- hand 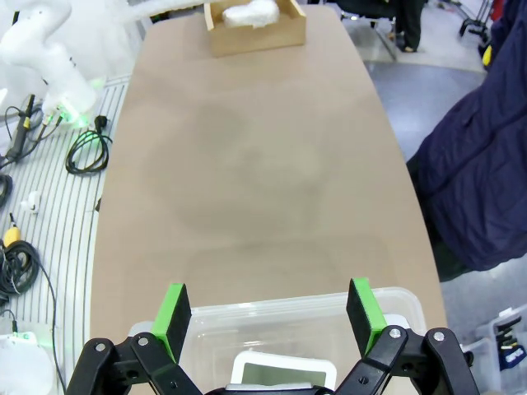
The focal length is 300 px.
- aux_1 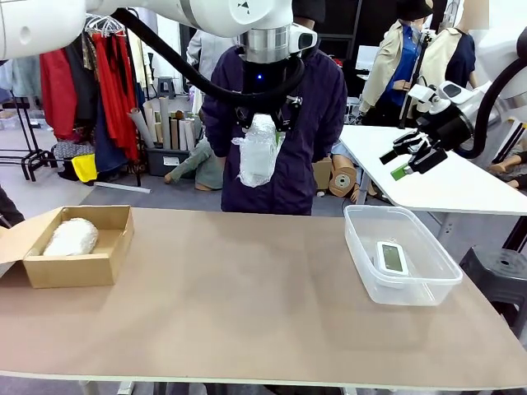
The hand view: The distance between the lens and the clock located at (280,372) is 35 centimeters.
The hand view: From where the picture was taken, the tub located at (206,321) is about 36 centimeters away.
